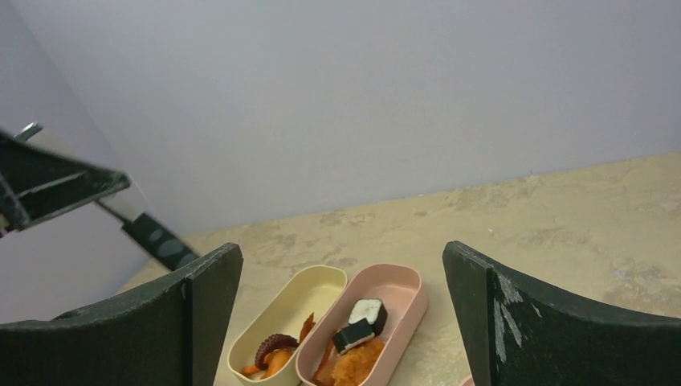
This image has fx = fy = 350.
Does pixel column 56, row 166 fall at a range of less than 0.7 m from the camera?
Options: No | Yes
Yes
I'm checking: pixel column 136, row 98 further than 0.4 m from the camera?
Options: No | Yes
Yes
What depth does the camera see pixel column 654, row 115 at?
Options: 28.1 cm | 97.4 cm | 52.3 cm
52.3 cm
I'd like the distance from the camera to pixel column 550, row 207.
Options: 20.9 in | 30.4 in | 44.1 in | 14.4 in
20.9 in
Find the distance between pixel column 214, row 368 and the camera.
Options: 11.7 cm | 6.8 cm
11.7 cm
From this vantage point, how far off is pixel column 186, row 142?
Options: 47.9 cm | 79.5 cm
79.5 cm
